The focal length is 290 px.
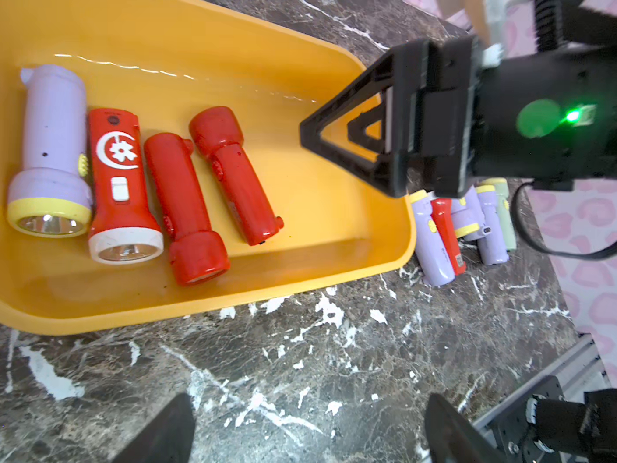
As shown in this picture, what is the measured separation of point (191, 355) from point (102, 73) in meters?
0.248

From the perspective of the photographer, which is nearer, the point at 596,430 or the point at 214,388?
the point at 214,388

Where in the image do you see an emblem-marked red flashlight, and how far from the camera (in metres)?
[120,183], 0.220 metres

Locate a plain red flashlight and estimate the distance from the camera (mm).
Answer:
(184,206), 239 mm

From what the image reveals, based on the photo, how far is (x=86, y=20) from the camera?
0.244 m

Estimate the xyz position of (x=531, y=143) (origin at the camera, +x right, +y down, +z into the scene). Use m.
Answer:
(0.106, -0.039, 0.141)

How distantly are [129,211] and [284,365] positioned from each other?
0.184 metres

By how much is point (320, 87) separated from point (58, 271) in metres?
0.321

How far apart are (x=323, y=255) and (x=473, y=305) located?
27.4 cm

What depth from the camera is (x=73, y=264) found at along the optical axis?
0.222 m

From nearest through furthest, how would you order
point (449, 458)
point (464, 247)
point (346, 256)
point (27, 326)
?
1. point (449, 458)
2. point (27, 326)
3. point (346, 256)
4. point (464, 247)

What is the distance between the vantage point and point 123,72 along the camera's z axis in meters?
0.278

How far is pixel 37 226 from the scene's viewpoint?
7.93 inches

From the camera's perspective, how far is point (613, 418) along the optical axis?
0.347 meters

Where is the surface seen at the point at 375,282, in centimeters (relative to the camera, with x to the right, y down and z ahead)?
(8.3, 6.0, 36.5)

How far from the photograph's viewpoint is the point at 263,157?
0.330 meters

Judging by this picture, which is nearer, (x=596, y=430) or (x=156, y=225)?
(x=156, y=225)

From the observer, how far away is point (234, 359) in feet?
0.853

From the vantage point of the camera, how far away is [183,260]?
226 mm

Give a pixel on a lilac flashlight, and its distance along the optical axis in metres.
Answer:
(50, 161), 0.202 metres
